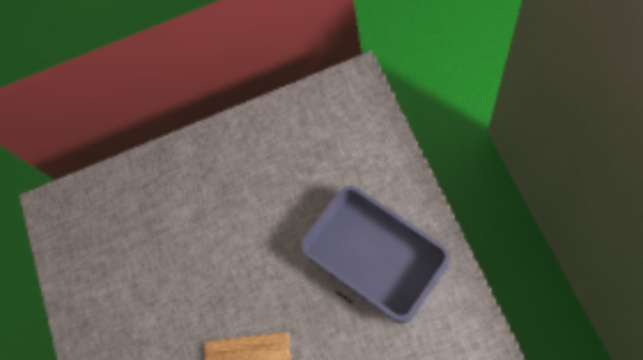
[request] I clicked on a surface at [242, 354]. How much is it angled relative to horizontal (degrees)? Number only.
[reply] 0
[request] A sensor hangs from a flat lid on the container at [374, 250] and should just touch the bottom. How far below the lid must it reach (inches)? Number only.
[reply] 1.6
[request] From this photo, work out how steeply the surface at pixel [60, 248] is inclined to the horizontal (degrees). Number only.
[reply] 0
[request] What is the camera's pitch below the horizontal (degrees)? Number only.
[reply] 69
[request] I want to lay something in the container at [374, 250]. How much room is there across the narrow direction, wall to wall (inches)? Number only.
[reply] 5.3
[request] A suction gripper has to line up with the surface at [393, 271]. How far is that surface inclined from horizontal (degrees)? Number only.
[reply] 0
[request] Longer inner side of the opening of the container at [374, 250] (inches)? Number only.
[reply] 8.5
